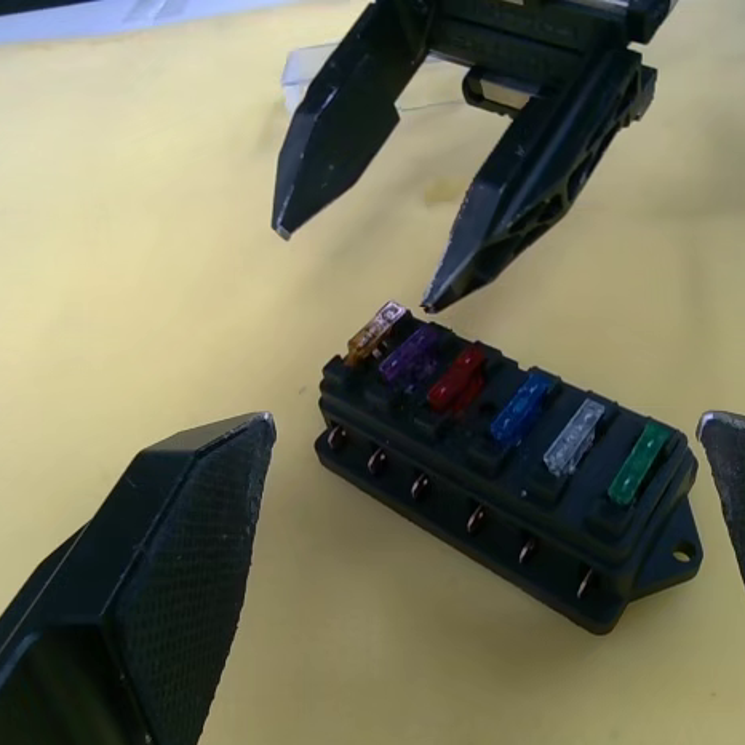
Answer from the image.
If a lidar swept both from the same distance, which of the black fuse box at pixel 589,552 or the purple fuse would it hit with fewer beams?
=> the purple fuse
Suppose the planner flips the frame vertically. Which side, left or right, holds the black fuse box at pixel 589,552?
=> right
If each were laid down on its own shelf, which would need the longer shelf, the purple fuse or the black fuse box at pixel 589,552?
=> the black fuse box
